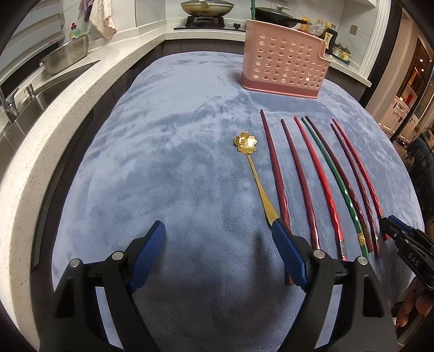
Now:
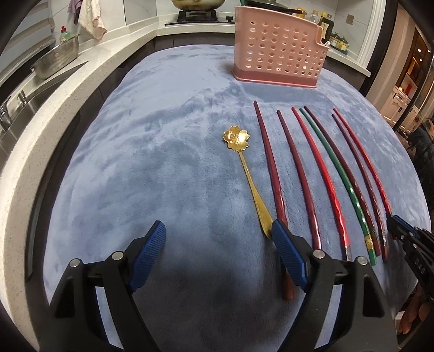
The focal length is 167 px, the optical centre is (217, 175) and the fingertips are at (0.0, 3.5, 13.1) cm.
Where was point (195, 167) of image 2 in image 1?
[209, 166]
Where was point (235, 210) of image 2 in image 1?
[245, 204]
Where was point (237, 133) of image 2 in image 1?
[246, 138]
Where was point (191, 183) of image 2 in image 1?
[206, 180]
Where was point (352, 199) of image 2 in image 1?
[346, 200]
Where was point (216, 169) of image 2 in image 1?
[228, 168]
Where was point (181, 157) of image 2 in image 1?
[197, 157]
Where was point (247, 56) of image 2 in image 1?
[255, 68]
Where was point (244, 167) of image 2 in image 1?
[252, 168]
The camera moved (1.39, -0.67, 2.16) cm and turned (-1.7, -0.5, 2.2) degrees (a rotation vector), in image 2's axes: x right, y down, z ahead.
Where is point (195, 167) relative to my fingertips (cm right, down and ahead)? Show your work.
In image 1: (209, 166)
Lens distortion: small
Corrected for the turn = (209, 166) rotated by (1.7, 0.5, -2.2) degrees = (210, 161)
Parallax in x = 210 - 195 = 15 px
Pixels from centre = 210 - 217 = -7 px
Depth = (focal length × move right - pixels from centre × move ahead) / parallax = (167 × 1.39 - (-7) × 2.16) / 15 = (232.13 - (-15.12)) / 15 = 247.25 / 15 = 16.5 cm
Right of the camera = (x - centre x) × depth / focal length = (195 - 217) × 16.5 / 167 = -2.2 cm
Down from the camera = (y - centre y) × depth / focal length = (167 - 175) × 16.5 / 167 = -0.8 cm
Offset = (right, down, depth) - fingertips = (-2.2, -0.8, 16.5) - (0.0, 3.5, 13.1) = (-2.2, -4.3, 3.4) cm
Between the fingers? no
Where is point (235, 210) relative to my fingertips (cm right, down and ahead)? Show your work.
In image 1: (245, 204)
Lens distortion: small
Corrected for the turn = (245, 204) rotated by (1.7, 0.5, -2.2) degrees = (247, 198)
Parallax in x = 247 - 235 = 12 px
Pixels from centre = 247 - 217 = 30 px
Depth = (focal length × move right - pixels from centre × move ahead) / parallax = (167 × 1.39 - 30 × 2.16) / 12 = (232.13 - 64.8) / 12 = 167.33 / 12 = 13.9 cm
Right of the camera = (x - centre x) × depth / focal length = (235 - 217) × 13.9 / 167 = 1.5 cm
Down from the camera = (y - centre y) × depth / focal length = (210 - 175) × 13.9 / 167 = 2.9 cm
Offset = (right, down, depth) - fingertips = (1.5, 2.9, 13.9) - (0.0, 3.5, 13.1) = (1.5, -0.6, 0.8) cm
Between the fingers? maybe
